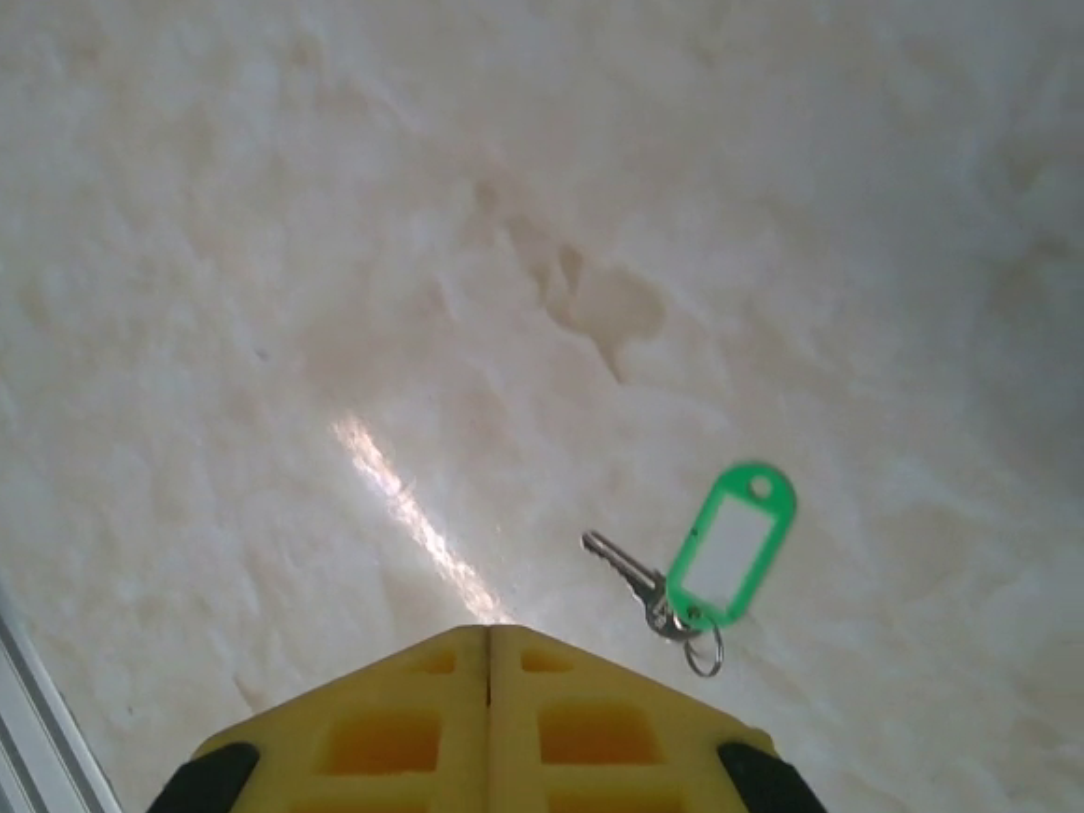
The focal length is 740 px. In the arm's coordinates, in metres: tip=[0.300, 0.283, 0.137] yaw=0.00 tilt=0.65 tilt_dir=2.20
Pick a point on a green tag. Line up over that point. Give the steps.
Green tag: pixel (730, 543)
Spot straight below the gripper: (672, 534)
Offset right in the picture ≈ 0.016 m
Offset up in the picture ≈ -0.002 m
Picture right, in the arm's axes = (cos(yaw), sin(yaw)) = (cos(0.00), sin(0.00)) = (1.000, 0.000)
Picture up, in the arm's axes = (-sin(yaw), cos(yaw)) = (0.000, 1.000)
Move = offset right × picture right + offset up × picture up = 0.016 × (1.000, 0.000) + (-0.002) × (0.000, 1.000) = (0.016, -0.002) m
Target = tip + move = (0.300, 0.283) + (0.016, -0.002) = (0.316, 0.281) m
Length of the move = √(0.016² + (-0.002)²) = 0.016 m
Already lined up (within 0.02 m)? 0.016 < 0.02, so yes
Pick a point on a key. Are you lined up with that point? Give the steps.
Key: pixel (627, 571)
Spot straight below the gripper: (672, 534)
Offset right in the picture ≈ -0.013 m
Offset up in the picture ≈ -0.012 m
Picture right, in the arm's axes = (cos(yaw), sin(yaw)) = (cos(0.00), sin(0.00)) = (1.000, 0.000)
Picture up, in the arm's axes = (-sin(yaw), cos(yaw)) = (0.000, 1.000)
Move = offset right × picture right + offset up × picture up = -0.013 × (1.000, 0.000) + (-0.012) × (0.000, 1.000) = (-0.013, -0.012) m
Target = tip + move = (0.300, 0.283) + (-0.013, -0.012) = (0.287, 0.271) m
Length of the move = √((-0.013)² + (-0.012)²) = 0.018 m
Lined up (within 0.02 m)? 0.018 < 0.02, so yes
